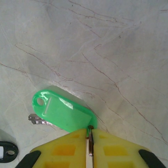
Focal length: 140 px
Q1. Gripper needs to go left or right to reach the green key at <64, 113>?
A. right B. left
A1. B. left

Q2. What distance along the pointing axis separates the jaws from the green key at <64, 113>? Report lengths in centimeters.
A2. 0.9 centimeters.

